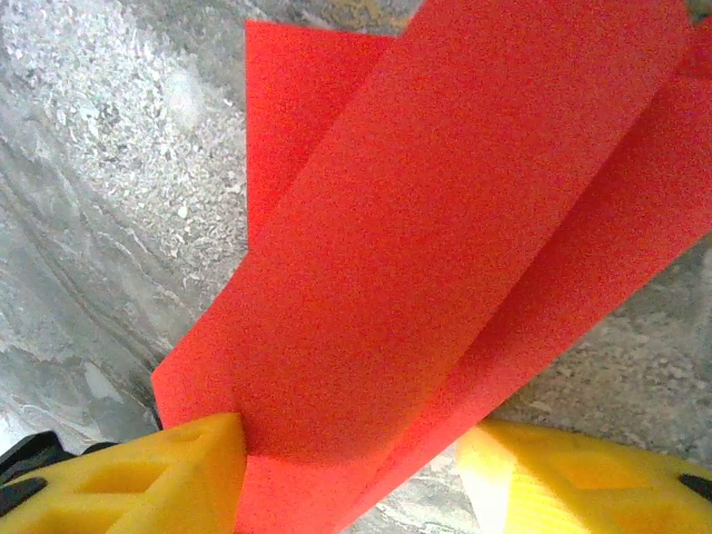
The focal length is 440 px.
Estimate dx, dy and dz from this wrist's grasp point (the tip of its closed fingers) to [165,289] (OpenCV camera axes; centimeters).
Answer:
(-5.5, -2.9, 2.9)

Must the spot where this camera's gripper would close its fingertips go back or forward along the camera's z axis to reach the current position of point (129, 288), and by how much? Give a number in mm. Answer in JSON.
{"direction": "forward", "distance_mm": 38}

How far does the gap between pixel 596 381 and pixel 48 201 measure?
6.13 inches

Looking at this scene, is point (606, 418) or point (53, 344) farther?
point (53, 344)

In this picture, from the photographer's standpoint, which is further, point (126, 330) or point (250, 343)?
point (126, 330)

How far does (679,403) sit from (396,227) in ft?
0.173

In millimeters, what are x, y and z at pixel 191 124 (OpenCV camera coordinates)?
(-36, -31, 94)

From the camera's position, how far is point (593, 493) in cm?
5.9

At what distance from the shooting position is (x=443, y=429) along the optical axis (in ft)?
0.276

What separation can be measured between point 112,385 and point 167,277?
72 millimetres

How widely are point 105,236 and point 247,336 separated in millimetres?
71

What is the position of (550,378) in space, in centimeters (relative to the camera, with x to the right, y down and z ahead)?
(3.4, 2.0, 7.7)

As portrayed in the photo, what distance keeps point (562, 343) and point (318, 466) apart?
0.056 m

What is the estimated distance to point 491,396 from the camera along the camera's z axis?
0.077 meters

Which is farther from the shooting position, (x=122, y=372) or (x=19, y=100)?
(x=122, y=372)

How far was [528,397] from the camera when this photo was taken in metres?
0.080

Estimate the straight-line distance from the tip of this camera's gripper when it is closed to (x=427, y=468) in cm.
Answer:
2.0

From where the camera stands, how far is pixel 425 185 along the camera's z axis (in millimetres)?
61

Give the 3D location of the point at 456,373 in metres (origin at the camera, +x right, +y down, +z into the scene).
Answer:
(0.018, 0.019, 0.077)

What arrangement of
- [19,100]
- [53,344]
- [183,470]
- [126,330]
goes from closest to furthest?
[183,470], [19,100], [126,330], [53,344]

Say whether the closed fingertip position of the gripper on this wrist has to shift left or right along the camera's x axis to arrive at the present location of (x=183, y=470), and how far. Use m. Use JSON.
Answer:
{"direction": "left", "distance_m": 0.028}

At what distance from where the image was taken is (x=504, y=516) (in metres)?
0.077

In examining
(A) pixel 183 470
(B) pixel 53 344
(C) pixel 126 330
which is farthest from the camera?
(B) pixel 53 344

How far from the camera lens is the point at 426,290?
7.1cm

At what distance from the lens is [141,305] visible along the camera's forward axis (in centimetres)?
13.2

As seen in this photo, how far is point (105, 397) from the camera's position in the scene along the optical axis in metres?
0.170

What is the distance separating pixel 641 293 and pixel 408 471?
5.7 centimetres
